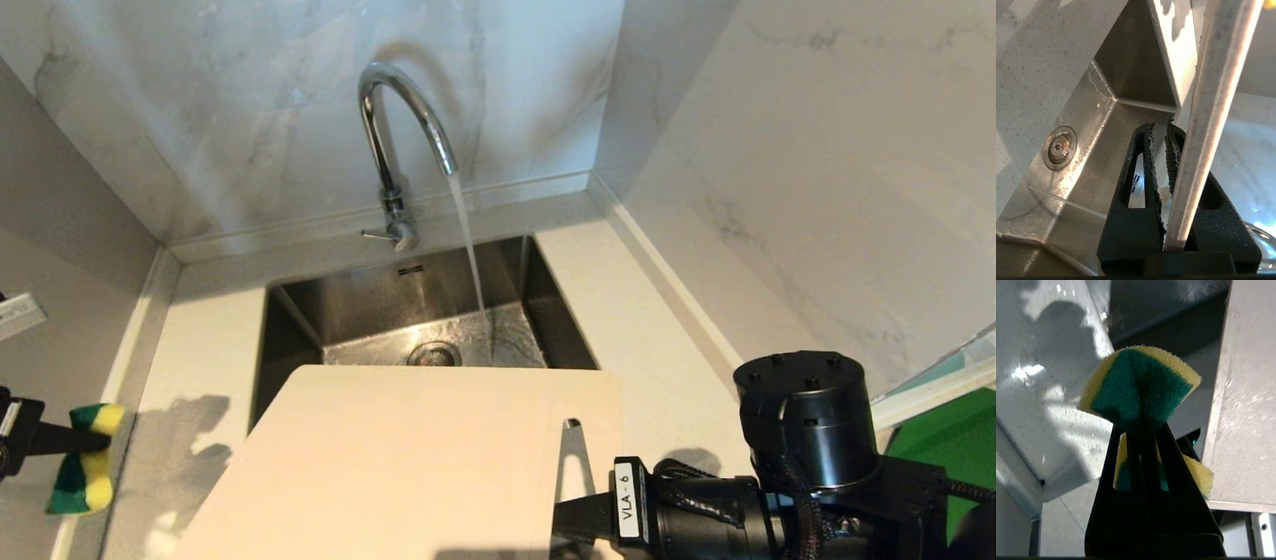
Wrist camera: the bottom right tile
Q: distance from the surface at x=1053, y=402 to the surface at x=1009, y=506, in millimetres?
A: 123 mm.
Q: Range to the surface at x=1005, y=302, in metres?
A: 0.241 m.
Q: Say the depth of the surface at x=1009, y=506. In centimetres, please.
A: 25.4 cm.
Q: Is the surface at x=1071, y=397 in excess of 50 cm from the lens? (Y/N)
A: N.
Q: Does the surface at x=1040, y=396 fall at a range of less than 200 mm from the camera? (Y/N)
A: N.
